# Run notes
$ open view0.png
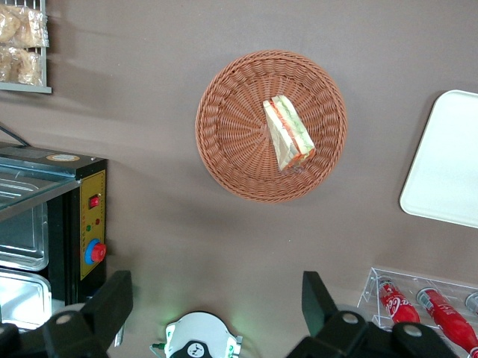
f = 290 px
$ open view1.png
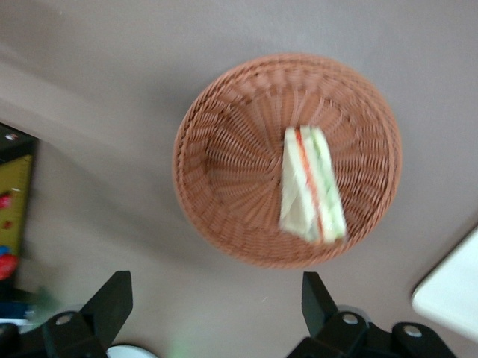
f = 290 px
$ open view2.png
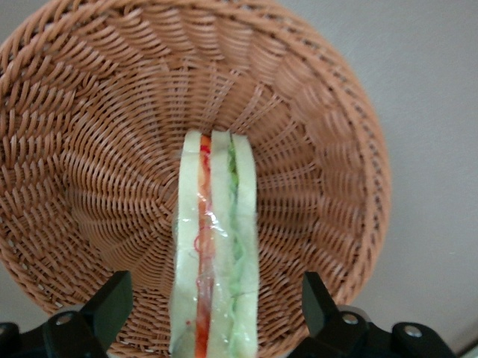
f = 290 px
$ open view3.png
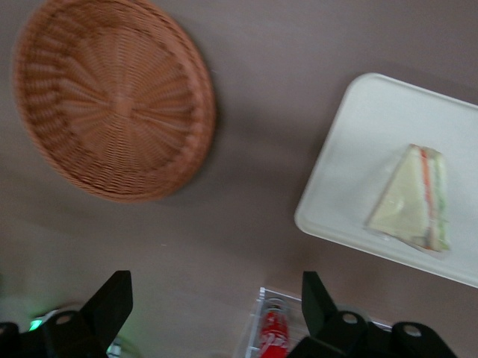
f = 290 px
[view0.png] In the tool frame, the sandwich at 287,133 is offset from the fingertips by 97mm to the right, 80mm up and 371mm forward.
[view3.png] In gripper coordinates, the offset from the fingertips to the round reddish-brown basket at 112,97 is 184mm to the left, 135mm up and 307mm forward.
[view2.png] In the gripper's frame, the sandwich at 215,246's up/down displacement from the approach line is 14mm up.
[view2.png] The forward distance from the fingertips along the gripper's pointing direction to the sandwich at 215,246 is 8mm.
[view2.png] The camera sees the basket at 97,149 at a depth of 234mm.
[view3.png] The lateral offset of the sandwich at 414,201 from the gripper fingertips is 282mm to the right.
